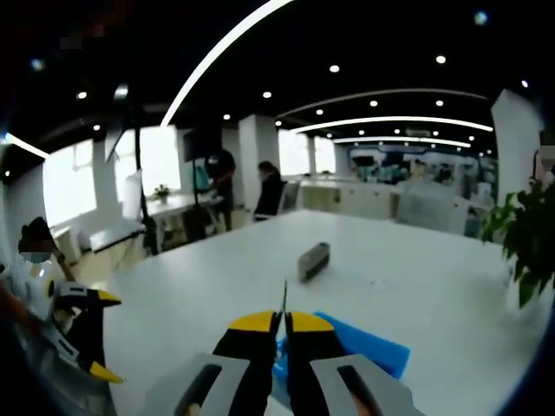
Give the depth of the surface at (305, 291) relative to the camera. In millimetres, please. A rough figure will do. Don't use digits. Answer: Four hundred four millimetres.
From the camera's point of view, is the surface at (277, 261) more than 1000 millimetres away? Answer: No.
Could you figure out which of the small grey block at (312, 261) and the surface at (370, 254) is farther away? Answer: The surface at (370, 254).
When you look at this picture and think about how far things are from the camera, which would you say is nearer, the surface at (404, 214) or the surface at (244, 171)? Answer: The surface at (404, 214).
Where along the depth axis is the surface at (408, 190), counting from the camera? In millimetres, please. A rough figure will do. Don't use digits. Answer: One thousand two hundred thirty-two millimetres.
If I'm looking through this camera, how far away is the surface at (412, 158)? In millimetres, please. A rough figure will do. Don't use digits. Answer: Four thousand one hundred thirty millimetres.
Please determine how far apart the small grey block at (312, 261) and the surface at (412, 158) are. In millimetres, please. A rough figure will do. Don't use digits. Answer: Five thousand six hundred forty-six millimetres.
